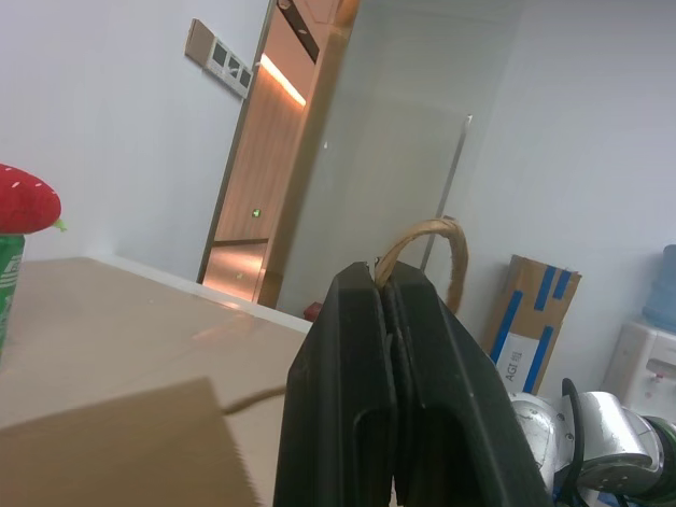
### Camera distance of the point at (249,99) in mm? Format: JSON
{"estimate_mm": 1253}

### What's the front-to-back distance from the point at (413,326) to the point at (645,452), relative to the camera in mm? Format: JSON
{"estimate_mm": 207}

### Depth estimate for the point at (425,292), please. (Unit: mm) Format: JSON
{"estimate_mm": 72}

### The point at (645,452) to the point at (11,263), how far in mm? Format: JSON
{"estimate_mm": 506}

### Using depth, how far is the point at (13,213) from the point at (249,99) in mm? Format: JSON
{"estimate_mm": 1002}

### In this picture, how far from the camera is the point at (11,263) in mm? Format: JSON
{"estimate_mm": 365}

### Looking at this photo, what's the depth of the point at (458,236) in mm? Format: JSON
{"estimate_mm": 94}

